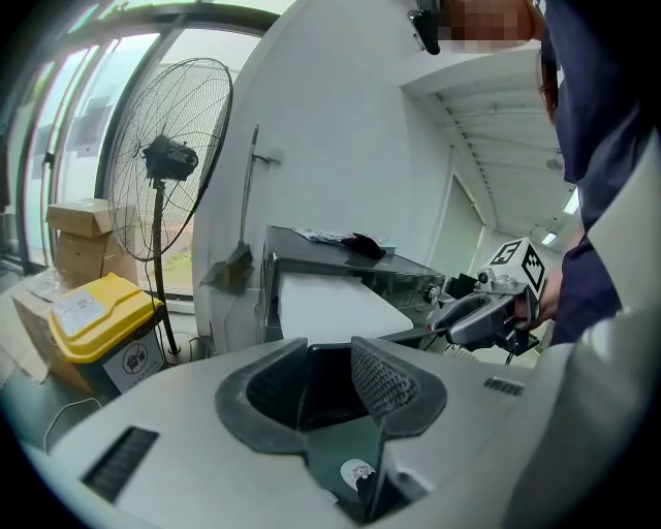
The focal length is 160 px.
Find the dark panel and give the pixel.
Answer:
(328, 384)

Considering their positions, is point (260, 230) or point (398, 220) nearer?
point (260, 230)

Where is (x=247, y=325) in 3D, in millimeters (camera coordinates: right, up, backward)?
(-477, -371, -813)

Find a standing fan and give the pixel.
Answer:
(170, 155)

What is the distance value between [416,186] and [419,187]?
0.065m

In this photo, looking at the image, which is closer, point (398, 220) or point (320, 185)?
point (320, 185)

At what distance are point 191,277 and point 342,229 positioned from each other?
1.068 meters

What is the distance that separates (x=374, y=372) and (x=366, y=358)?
1.2 cm

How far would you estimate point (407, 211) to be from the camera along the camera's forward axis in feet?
4.845

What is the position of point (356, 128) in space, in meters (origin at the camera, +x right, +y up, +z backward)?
(0.203, 0.991, -0.941)

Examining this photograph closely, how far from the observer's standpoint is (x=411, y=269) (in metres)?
0.463

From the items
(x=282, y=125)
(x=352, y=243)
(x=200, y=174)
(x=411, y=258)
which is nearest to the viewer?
(x=352, y=243)

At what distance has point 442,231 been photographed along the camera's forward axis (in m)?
2.227

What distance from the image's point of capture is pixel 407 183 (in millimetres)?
1358

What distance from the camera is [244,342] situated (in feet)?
2.757

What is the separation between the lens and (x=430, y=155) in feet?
4.637

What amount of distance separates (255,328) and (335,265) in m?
0.803

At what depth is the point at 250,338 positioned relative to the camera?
2.785ft

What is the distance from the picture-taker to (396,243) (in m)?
1.532
